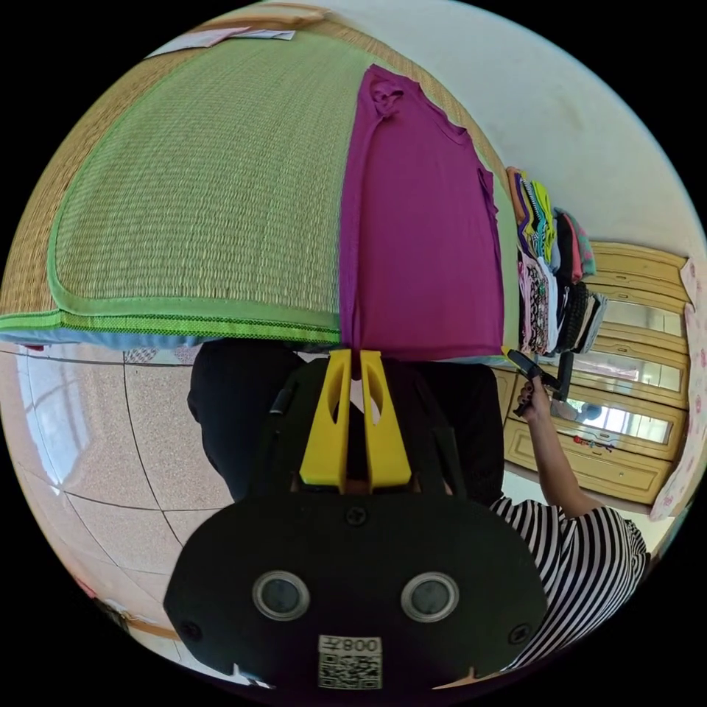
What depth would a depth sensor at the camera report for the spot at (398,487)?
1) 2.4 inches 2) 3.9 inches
1) 2.4 inches
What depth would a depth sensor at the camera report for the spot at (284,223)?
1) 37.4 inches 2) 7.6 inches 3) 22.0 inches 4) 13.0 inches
2) 7.6 inches
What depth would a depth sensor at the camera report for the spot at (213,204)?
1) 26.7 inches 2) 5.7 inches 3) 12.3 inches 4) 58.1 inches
2) 5.7 inches
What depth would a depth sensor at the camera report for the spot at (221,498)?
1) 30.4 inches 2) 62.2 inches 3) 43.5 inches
1) 30.4 inches
